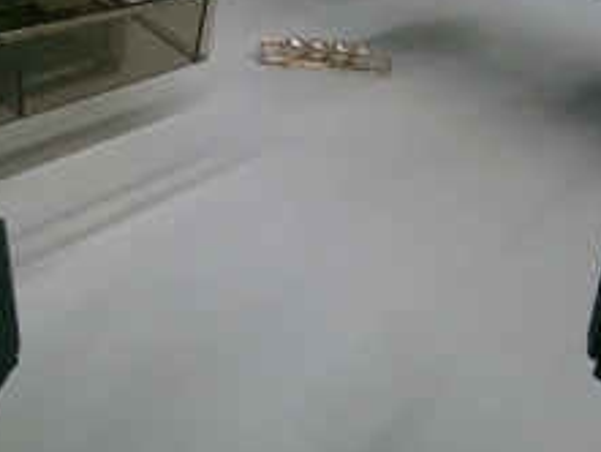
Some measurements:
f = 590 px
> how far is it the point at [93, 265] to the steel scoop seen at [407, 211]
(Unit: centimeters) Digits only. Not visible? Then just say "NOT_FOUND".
NOT_FOUND
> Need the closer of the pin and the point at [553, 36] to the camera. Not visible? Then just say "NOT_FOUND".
pin
